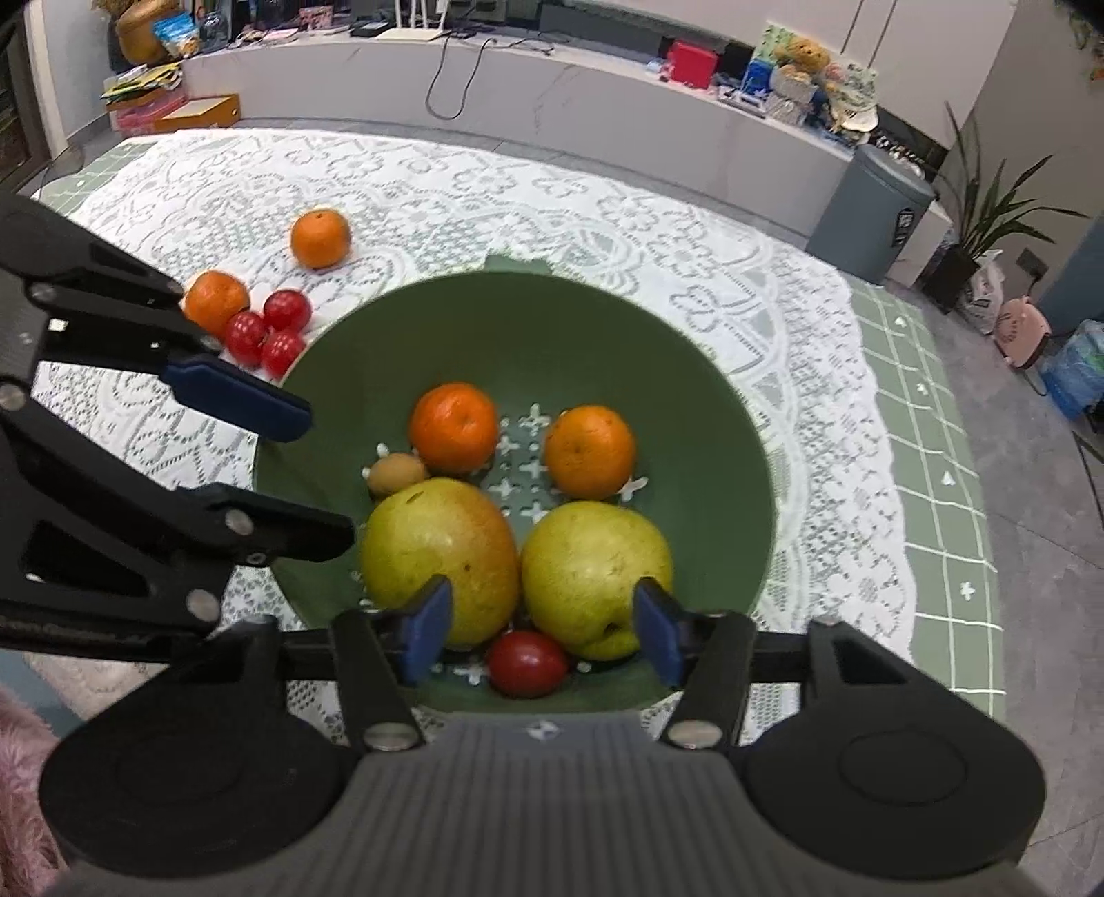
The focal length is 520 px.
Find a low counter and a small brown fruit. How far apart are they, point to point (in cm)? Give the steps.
Low counter: pixel (553, 104), depth ≈ 122.3 cm
Small brown fruit: pixel (397, 473), depth ≈ 22.2 cm
Offset in the image plane ≈ 104.4 cm
Depth offset = 122.3 - 22.2 = 100.1 cm
Distance = √(offset in the image plane² + depth offset²) = √(104.4² + 100.1²) = 144.6 cm
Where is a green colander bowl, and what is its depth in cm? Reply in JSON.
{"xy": [525, 325], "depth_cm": 24.5}
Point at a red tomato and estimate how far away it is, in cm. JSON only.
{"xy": [528, 663], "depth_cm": 18.1}
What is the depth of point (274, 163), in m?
0.422
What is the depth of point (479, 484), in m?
0.261
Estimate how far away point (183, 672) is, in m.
0.069
